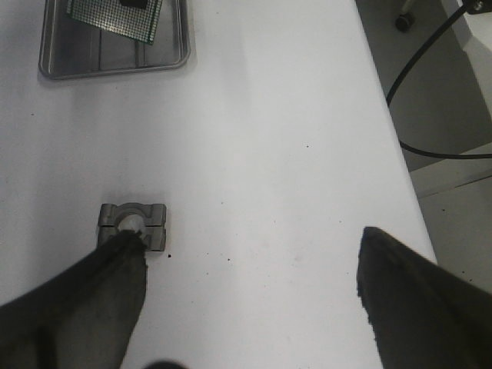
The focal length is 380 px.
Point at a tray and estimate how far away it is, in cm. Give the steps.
Location: (78, 50)
Edges: (41, 39), (188, 39)
Span in pixels = 188 - 41 = 147 px
Real span ≈ 14.4 cm
Depth = focal length × real span / span in pixels = 380 × 14.4 / 147 = 37.2 cm
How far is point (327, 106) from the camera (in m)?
0.353
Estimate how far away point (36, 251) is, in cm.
30.7
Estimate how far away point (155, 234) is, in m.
0.299
